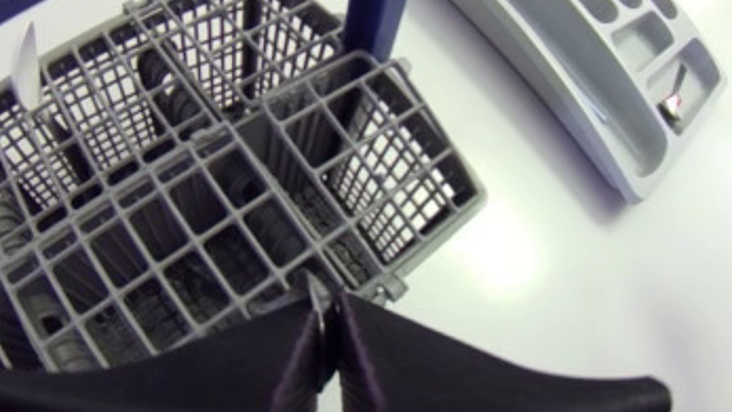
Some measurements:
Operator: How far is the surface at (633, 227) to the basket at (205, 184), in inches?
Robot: 12.7 in.
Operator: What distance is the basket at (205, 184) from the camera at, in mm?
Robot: 152 mm.
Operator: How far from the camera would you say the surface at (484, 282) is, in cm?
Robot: 29.0 cm.
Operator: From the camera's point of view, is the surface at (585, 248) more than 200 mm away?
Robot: Yes.
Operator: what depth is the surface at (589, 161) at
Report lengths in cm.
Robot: 35.0 cm.
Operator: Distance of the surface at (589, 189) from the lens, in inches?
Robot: 13.4 in.
